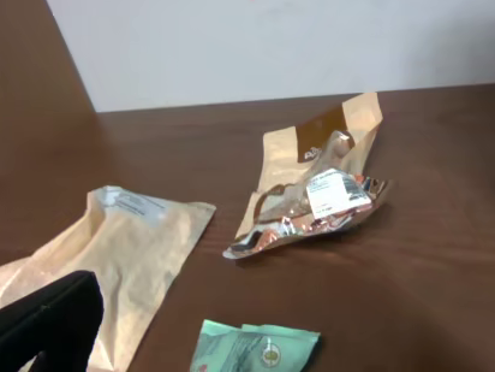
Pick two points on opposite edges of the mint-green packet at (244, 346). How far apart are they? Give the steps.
Actual span: about 7.5 cm
Edge pixels: (197, 346), (314, 346)
Apparent span = 314 - 197 = 117 px
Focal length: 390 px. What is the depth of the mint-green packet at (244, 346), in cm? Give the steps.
Distance from the camera = focal length * actual span / apparent span = 390 * 7.5 / 117 = 25.0 cm
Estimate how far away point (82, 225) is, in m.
0.338
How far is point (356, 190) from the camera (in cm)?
33.0
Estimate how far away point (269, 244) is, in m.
0.331
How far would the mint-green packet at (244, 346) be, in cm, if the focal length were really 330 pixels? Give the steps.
Distance from the camera = focal length * actual span / apparent span = 330 * 7.5 / 117 = 21.2 cm
